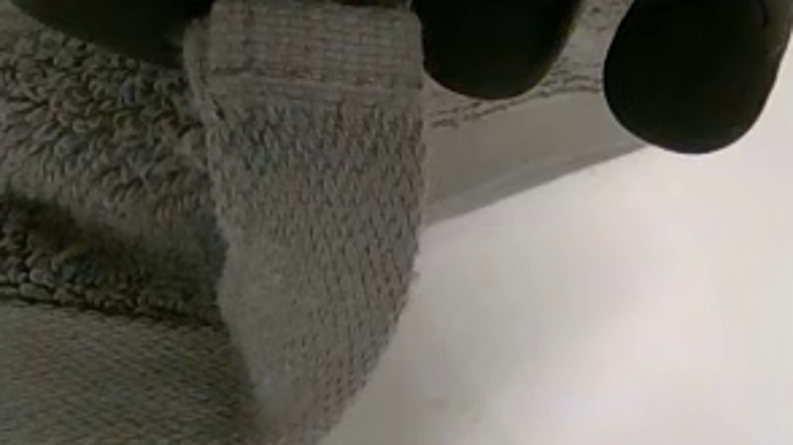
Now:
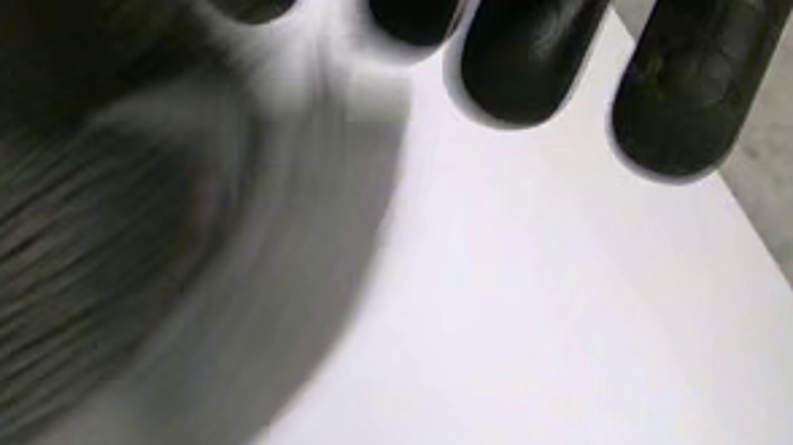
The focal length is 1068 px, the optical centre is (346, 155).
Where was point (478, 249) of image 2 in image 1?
out of view
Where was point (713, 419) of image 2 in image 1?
out of view
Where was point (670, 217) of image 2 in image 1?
out of view
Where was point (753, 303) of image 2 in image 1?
out of view
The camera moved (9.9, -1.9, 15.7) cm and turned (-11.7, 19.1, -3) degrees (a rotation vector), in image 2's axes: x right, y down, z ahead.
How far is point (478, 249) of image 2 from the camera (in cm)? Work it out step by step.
Same point in image 1: out of view, so can't triangulate
Estimated depth ~ 29.6 cm
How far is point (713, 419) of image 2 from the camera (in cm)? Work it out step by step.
Same point in image 1: out of view, so can't triangulate
Estimated depth ~ 37.0 cm
